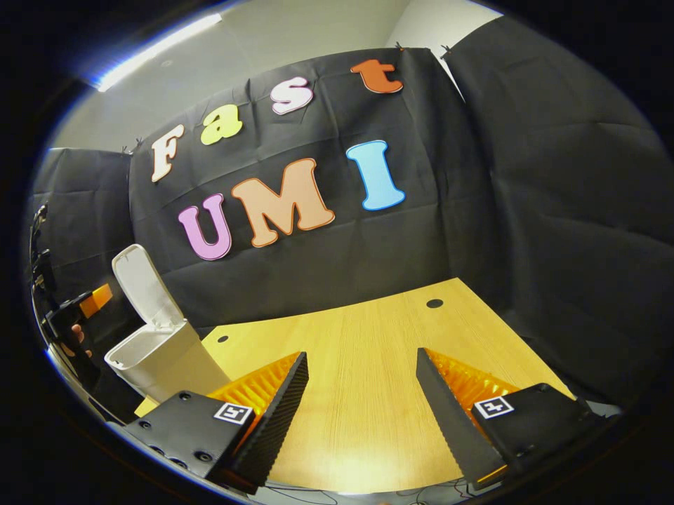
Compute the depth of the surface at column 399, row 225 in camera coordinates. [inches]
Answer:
Its depth is about 33.8 in.
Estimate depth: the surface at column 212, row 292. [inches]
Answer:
I'd estimate 38.9 in.
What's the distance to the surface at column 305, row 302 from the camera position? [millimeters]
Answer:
Approximately 957 mm.
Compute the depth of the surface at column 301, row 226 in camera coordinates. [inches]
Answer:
Maybe 35.4 in.
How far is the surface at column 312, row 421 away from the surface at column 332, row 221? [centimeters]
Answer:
I'd say 74.8 cm.
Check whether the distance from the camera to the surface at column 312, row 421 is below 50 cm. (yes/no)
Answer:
yes
